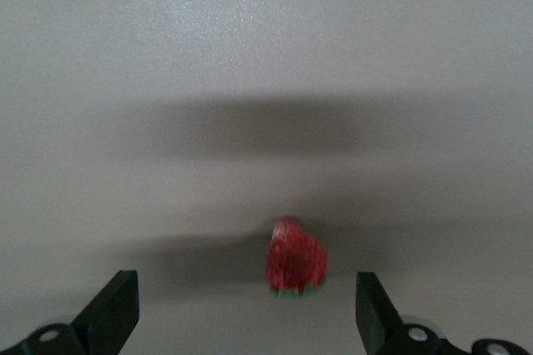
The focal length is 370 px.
The strawberry located at 297,260 sits 176 millimetres from the camera.
The strawberry located at 297,260 measures 29 millimetres across.
